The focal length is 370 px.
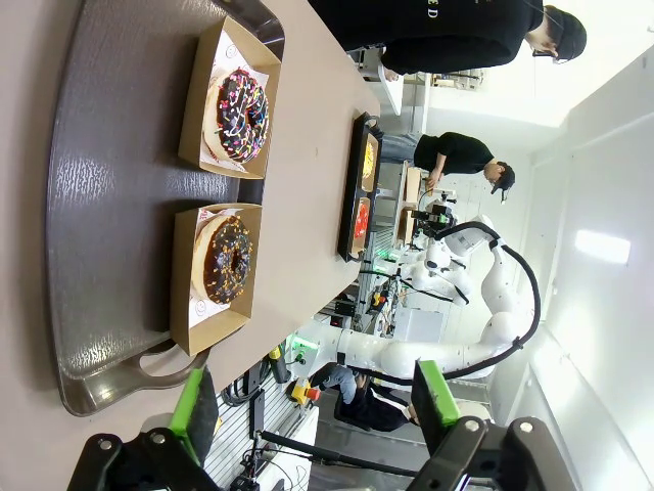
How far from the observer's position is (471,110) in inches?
161.45

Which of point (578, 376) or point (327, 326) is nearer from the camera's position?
point (327, 326)

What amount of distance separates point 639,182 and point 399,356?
2519 mm

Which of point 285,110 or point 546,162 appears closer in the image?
point 285,110

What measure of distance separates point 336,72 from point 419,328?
210.9 cm

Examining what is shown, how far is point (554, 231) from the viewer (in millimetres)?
3678

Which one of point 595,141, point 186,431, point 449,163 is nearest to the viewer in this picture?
point 186,431

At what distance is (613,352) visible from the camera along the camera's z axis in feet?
6.83

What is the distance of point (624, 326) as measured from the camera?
6.606 feet

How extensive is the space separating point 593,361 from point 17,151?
335.5cm

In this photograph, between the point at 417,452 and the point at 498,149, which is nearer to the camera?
the point at 417,452

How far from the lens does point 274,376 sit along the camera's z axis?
1.01 m

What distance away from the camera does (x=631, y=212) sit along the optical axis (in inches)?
84.57

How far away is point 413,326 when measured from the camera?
2519mm

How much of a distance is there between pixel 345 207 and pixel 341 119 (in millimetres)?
222

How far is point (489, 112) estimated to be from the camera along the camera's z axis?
13.259 ft

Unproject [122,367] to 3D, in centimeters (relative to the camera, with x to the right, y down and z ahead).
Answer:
(-18.0, 10.4, 28.1)

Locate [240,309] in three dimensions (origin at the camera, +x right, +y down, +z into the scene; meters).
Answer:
(-0.103, 0.072, 0.437)

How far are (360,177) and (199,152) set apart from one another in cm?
64.4

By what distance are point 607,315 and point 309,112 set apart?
9.615 ft

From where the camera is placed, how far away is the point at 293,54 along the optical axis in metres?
0.51

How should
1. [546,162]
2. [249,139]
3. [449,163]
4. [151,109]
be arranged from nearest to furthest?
[151,109] → [249,139] → [449,163] → [546,162]

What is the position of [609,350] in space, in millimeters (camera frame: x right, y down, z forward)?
(2152, 762, 2147)
